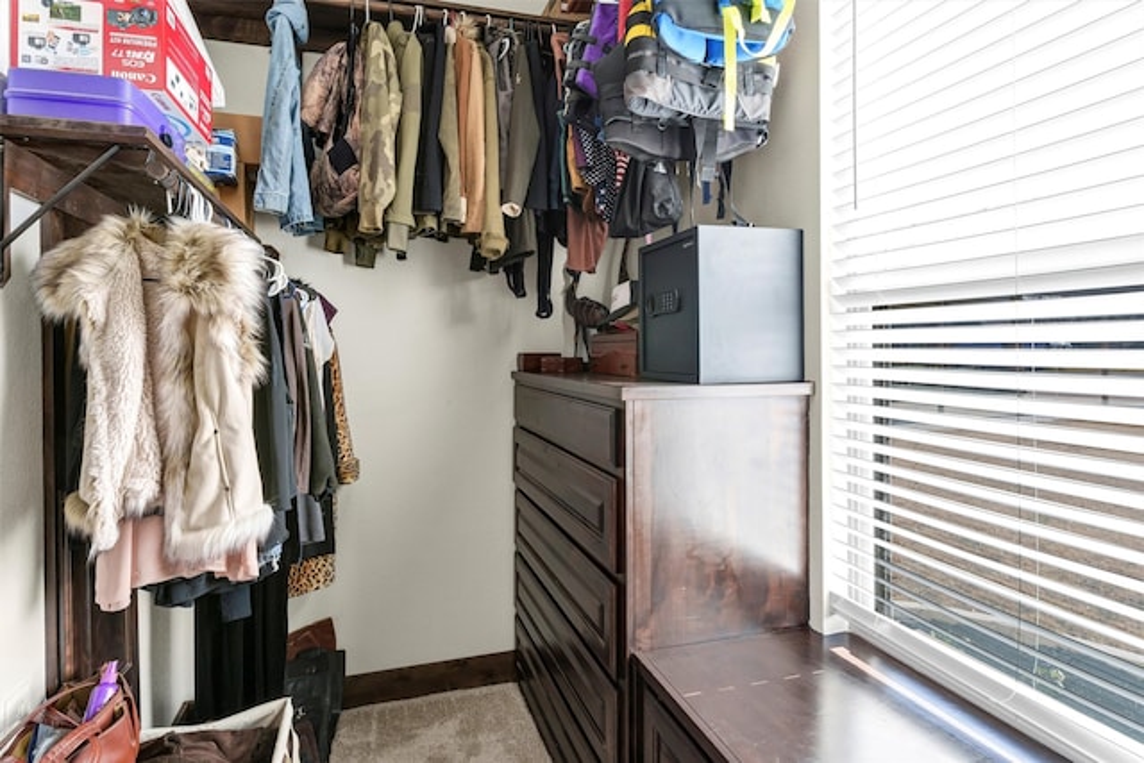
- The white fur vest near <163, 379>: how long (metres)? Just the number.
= 0.68
